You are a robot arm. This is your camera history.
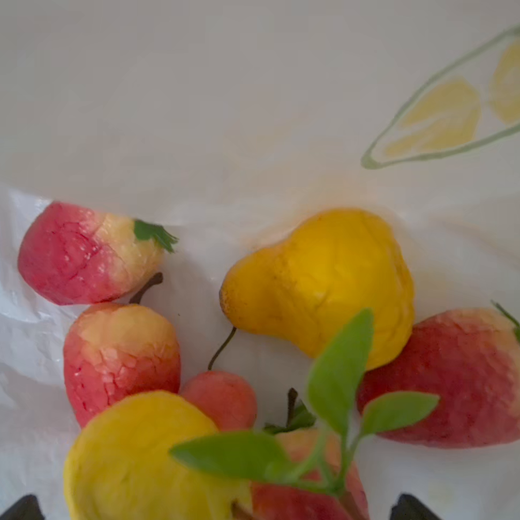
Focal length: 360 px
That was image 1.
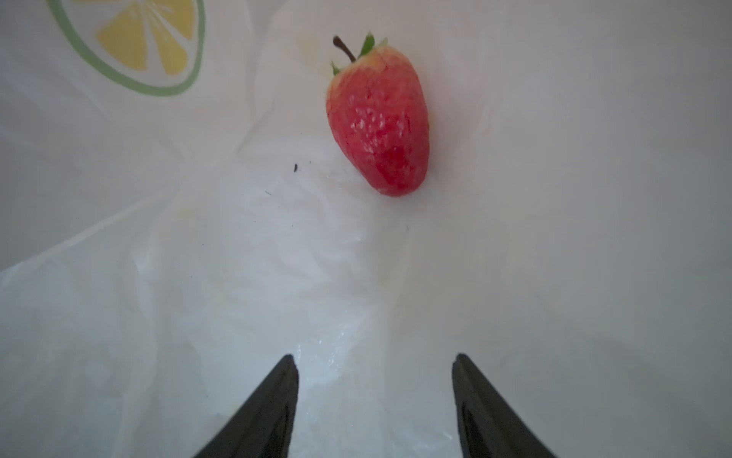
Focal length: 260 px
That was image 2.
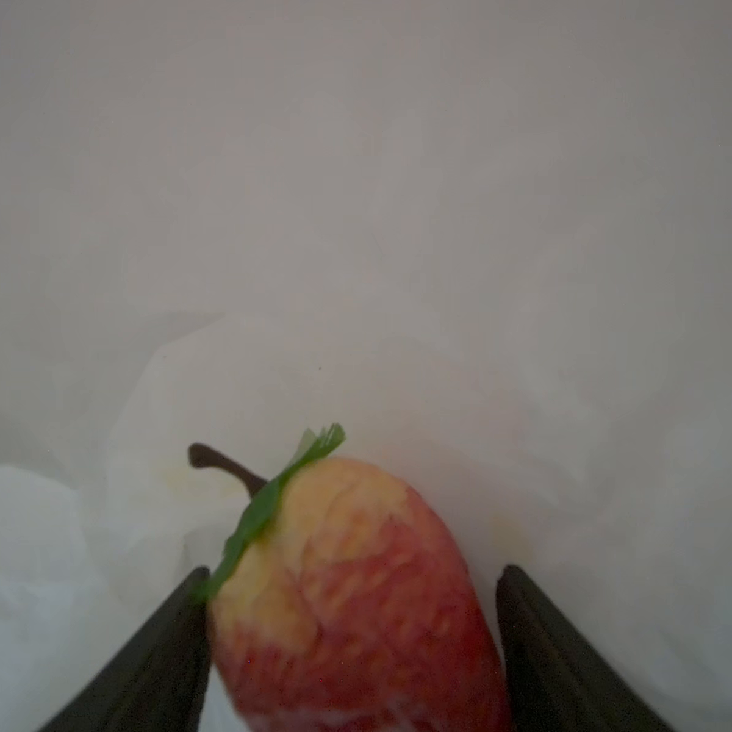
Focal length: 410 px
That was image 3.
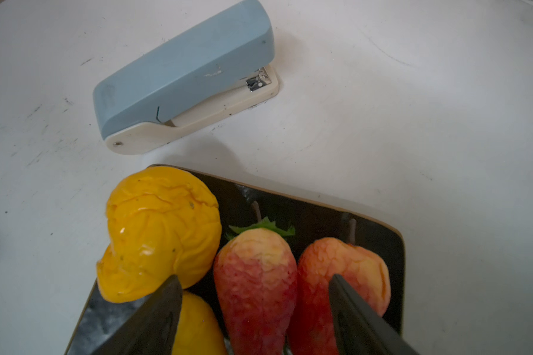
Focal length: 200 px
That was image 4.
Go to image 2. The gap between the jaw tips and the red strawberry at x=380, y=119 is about 10.4 centimeters.
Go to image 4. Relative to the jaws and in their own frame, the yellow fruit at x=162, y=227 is 4.6 centimeters to the left, 1.9 centimeters up and 1.8 centimeters forward.
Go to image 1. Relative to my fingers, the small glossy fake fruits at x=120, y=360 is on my left.
